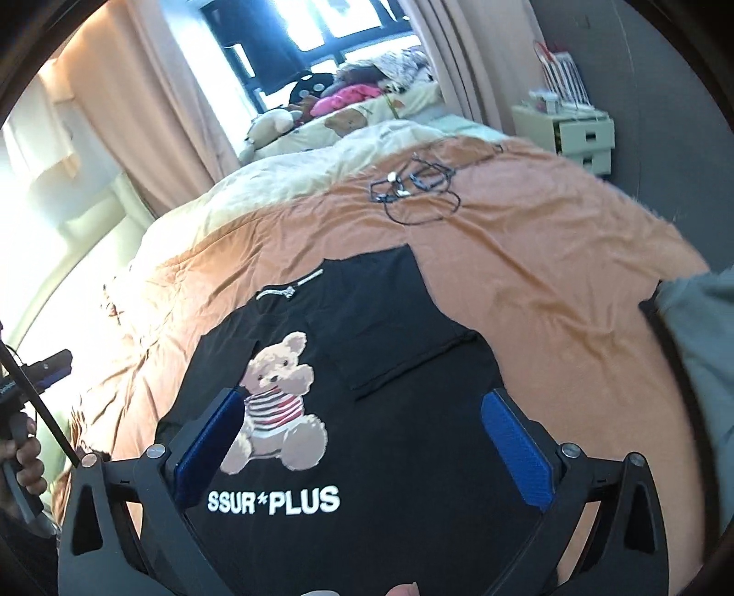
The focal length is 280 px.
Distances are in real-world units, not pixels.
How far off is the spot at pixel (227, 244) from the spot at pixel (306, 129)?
33.8 inches
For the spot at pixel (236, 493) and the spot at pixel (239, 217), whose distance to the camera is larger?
the spot at pixel (239, 217)
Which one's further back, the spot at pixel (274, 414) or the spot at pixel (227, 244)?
the spot at pixel (227, 244)
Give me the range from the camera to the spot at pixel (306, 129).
51.6 inches
